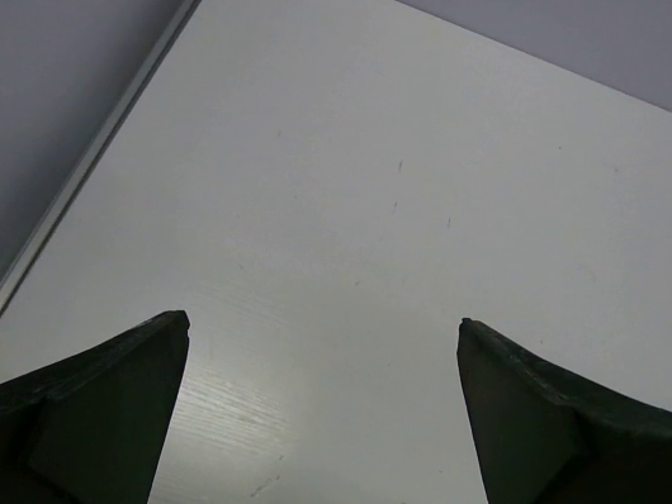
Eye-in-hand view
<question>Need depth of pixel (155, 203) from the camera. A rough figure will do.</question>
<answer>Approx. 50 cm</answer>
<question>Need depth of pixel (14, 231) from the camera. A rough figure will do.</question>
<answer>Approx. 49 cm</answer>
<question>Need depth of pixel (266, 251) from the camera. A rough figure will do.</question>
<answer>Approx. 50 cm</answer>
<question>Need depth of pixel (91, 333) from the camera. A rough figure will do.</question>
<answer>Approx. 44 cm</answer>
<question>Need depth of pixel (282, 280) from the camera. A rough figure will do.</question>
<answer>Approx. 49 cm</answer>
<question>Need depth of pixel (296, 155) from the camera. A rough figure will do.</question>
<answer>Approx. 56 cm</answer>
